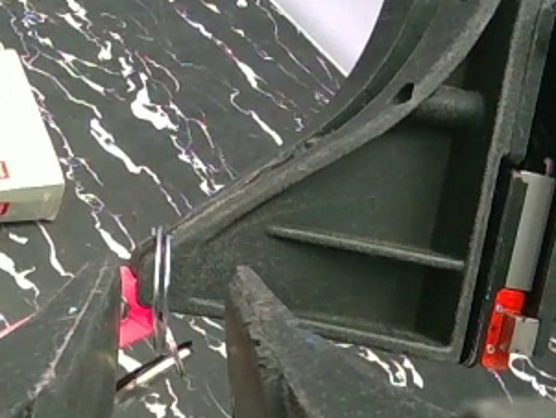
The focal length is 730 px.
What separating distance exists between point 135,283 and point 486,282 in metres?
0.085

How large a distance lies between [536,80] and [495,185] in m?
0.027

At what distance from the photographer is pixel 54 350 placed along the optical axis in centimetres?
9.5

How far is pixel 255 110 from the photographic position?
618mm

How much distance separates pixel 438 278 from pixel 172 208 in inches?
13.26

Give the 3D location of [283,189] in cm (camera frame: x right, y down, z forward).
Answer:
(0.1, -0.5, 18.1)

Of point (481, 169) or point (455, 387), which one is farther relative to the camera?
point (455, 387)

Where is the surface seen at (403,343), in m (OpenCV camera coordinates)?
(0.031, 0.033, 0.188)

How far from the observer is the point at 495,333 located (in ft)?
0.608

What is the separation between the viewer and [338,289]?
0.622 feet

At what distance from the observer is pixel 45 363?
90 millimetres

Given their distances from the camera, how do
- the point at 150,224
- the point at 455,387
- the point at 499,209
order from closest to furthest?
1. the point at 499,209
2. the point at 150,224
3. the point at 455,387

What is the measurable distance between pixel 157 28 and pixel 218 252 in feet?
1.549

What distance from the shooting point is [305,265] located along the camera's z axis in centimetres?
18.6

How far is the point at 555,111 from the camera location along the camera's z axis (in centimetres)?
19.0

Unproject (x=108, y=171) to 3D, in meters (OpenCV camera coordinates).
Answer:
(-0.118, -0.026, 0.494)

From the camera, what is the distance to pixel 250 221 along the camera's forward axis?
0.180 metres

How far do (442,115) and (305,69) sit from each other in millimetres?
518

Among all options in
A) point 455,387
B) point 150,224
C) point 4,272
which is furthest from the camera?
point 455,387

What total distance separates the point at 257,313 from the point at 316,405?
0.121 feet

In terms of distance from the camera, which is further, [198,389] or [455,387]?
[455,387]

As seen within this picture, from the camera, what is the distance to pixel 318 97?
26.63 inches

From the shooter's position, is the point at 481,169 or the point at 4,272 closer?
the point at 481,169
